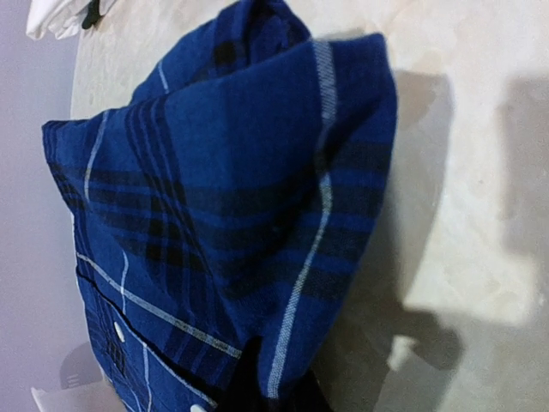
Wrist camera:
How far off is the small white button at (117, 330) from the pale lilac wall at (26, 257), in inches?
16.3 inches.

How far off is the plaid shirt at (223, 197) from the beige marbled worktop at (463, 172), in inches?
2.9 inches.

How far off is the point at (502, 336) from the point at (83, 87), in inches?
18.9 inches.

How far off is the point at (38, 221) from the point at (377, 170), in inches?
21.2 inches.

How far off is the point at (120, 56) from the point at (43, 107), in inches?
10.8 inches.

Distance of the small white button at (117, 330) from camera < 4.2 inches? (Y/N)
N.

